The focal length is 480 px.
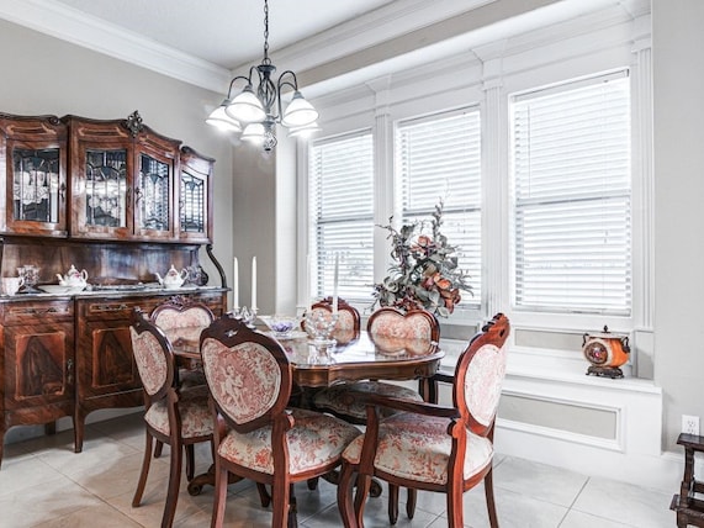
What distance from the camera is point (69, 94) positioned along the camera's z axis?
3.75 metres

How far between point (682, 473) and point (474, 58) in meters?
3.02

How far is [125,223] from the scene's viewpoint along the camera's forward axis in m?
3.65

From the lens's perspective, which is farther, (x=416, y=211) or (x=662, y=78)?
(x=416, y=211)

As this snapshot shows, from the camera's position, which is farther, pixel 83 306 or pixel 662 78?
pixel 83 306

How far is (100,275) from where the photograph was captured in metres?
3.85

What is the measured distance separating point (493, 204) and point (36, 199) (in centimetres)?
320

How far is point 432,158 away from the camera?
13.0ft

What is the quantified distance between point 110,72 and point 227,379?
10.8 ft

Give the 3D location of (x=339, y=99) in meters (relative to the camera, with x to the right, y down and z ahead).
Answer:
(-0.12, -1.57, 4.56)

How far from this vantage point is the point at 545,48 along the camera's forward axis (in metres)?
3.33

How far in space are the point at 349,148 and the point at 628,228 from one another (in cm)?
248

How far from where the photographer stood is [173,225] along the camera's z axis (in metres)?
3.98

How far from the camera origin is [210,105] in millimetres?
4720

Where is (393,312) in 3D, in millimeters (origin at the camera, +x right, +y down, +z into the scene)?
(268, 312, 3061)

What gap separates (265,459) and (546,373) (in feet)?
6.32

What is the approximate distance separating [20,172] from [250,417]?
98.8 inches

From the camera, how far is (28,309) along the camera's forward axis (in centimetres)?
304

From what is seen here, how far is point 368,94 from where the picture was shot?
435cm

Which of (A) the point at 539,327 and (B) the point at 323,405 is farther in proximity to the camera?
(A) the point at 539,327

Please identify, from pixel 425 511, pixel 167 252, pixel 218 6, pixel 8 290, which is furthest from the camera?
pixel 167 252

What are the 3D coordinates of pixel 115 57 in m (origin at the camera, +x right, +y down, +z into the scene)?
(-1.97, -1.72, 4.00)

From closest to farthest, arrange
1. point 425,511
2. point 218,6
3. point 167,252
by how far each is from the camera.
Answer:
point 425,511, point 218,6, point 167,252
